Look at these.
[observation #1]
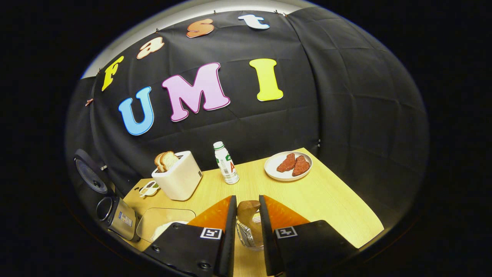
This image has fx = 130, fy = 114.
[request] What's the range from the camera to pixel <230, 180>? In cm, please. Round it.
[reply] about 48 cm
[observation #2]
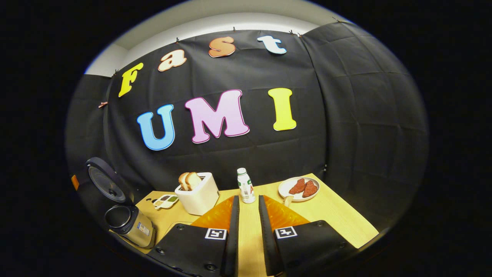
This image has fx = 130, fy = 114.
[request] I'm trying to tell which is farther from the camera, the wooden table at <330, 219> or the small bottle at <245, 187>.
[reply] the small bottle
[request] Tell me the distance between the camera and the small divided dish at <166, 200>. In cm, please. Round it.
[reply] about 53 cm
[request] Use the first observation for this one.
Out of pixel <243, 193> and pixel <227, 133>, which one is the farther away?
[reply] pixel <227, 133>
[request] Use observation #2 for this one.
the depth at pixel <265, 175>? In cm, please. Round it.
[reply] about 78 cm
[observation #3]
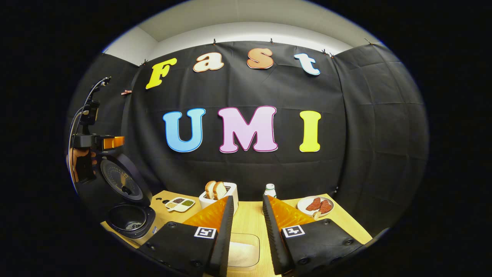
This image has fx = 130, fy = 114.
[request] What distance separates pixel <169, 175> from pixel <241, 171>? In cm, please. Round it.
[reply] about 52 cm
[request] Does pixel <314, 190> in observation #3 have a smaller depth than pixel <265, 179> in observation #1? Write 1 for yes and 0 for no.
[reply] 0
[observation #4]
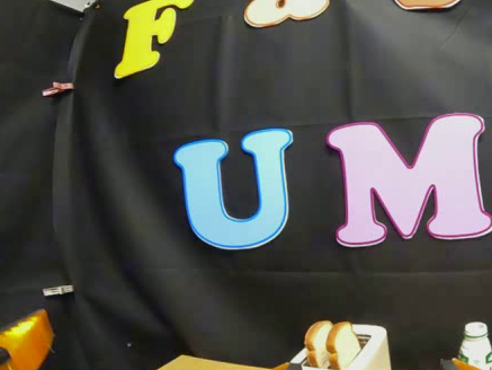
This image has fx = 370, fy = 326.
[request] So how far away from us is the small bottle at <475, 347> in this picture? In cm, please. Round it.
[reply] about 43 cm
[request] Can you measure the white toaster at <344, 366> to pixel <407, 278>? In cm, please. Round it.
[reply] about 32 cm
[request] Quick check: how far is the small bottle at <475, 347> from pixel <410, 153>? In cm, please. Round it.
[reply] about 48 cm
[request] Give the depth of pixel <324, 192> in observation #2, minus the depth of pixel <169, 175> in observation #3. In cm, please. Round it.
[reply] -28 cm
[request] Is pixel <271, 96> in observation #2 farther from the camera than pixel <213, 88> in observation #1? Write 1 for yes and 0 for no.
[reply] 1
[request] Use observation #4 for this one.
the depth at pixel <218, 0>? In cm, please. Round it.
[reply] about 97 cm
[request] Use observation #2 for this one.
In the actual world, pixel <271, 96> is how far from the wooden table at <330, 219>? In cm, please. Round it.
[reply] about 79 cm
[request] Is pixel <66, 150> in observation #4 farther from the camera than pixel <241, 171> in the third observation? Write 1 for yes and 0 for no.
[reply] 1
